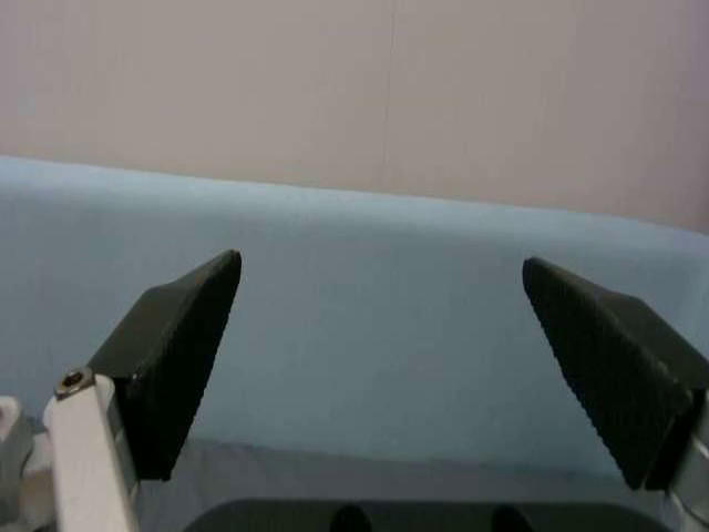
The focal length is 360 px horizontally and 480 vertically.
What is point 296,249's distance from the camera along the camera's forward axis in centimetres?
31.7

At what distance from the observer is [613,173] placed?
0.428 m

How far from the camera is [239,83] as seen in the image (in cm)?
40.9

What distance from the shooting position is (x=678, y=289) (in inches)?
12.31

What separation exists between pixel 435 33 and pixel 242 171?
25.1 cm

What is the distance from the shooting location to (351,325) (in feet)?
1.068

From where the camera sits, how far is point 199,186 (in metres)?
0.328

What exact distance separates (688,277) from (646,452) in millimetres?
331

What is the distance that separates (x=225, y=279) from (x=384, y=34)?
0.358m

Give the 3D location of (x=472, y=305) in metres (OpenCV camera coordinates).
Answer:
(0.109, 0.025, 0.320)

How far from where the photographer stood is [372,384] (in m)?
0.337

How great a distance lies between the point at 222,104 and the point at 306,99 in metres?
0.098

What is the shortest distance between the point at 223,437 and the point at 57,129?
0.342 meters

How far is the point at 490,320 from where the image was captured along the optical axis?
322mm

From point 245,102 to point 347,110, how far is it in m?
0.118

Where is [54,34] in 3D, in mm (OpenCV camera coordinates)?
(-341, -201, 410)

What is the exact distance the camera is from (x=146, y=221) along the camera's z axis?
31.9 cm

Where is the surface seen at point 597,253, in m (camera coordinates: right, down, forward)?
(0.217, -0.010, 0.312)
